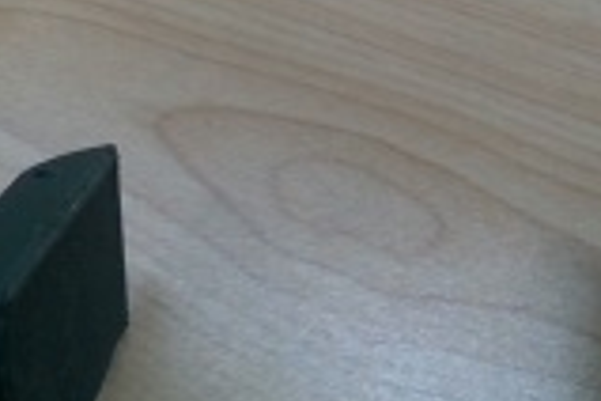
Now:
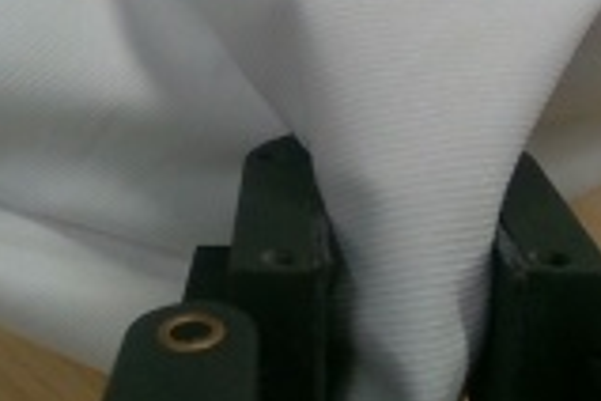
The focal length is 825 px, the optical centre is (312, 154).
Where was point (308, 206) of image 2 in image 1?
on the gripper
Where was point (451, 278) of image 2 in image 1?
moved
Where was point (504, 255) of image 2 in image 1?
on the gripper
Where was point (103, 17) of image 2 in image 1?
out of view
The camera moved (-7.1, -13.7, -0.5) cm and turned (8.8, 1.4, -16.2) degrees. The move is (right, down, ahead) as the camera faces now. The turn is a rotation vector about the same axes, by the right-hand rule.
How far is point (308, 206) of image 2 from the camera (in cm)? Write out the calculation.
In image 1: it moves with the camera, so can't triangulate
Estimated depth: about 8.4 cm
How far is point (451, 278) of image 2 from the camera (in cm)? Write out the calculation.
In image 1: it moved, so can't triangulate
Estimated depth: about 8.1 cm
